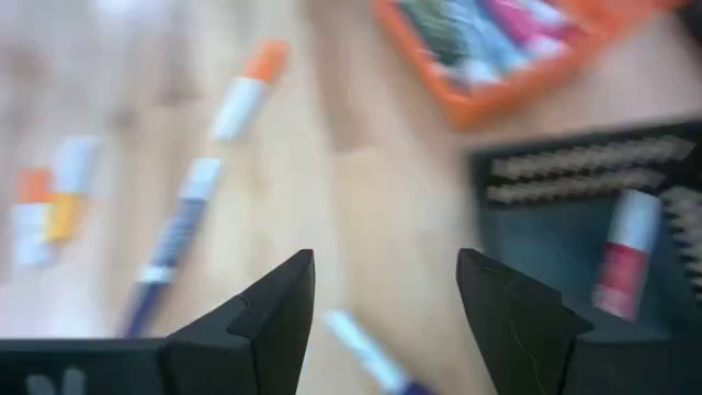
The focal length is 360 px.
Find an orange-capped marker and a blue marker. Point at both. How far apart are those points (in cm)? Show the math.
Orange-capped marker: pixel (249, 87), depth: about 26.0 cm
Blue marker: pixel (199, 185), depth: about 25.1 cm
Offset across the image: about 8.0 cm
Depth offset = 26.0 - 25.1 = 0.9 cm
Total distance = sqrt(offset across the image^2 + depth offset^2) = sqrt(8.0^2 + 0.9^2) = 8.1 cm
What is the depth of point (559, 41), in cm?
20.1
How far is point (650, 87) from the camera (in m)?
0.200
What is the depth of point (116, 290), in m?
0.237
